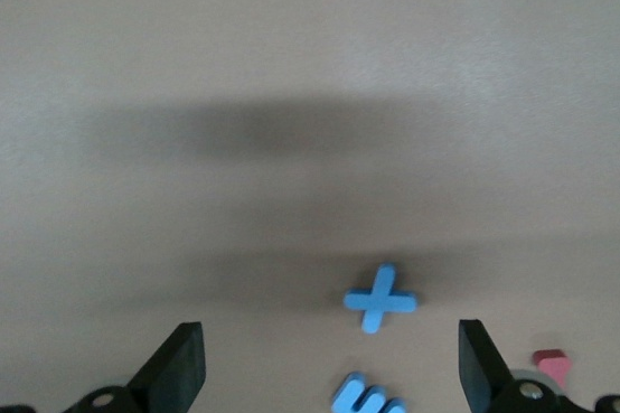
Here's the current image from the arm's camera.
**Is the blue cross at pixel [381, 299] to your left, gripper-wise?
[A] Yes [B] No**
B

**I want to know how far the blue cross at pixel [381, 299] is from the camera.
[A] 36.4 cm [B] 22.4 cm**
B

